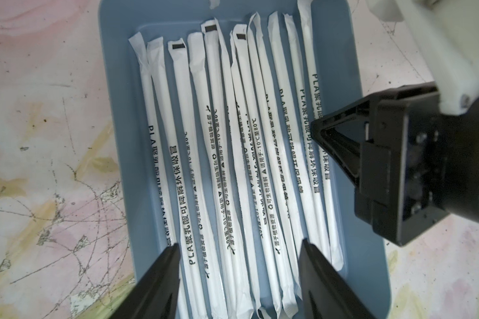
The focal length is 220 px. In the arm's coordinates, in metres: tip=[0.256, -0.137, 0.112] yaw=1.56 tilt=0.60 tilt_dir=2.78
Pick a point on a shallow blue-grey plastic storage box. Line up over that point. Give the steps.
Shallow blue-grey plastic storage box: at (155, 6)
Where the gripper would land: (217, 211)
Gap right in the picture ~ -0.050 m
Gap up in the picture ~ 0.146 m
Picture right, in the arm's axes = (cos(yaw), sin(yaw)) = (cos(1.56), sin(1.56)) = (0.011, 1.000)
Picture up, in the arm's axes = (-sin(yaw), cos(yaw)) = (-1.000, 0.011)
Move = gap right * picture right + gap up * picture up = -0.050 * (0.011, 1.000) + 0.146 * (-1.000, 0.011) = (-0.147, -0.048) m
New position = tip + move = (0.256, -0.137) + (-0.147, -0.048) = (0.109, -0.185) m
Length of the move = sqrt((-0.147)**2 + (-0.048)**2) = 0.155 m
Lined up before moving (within 0.02 m)? 0.155 >= 0.02, so no
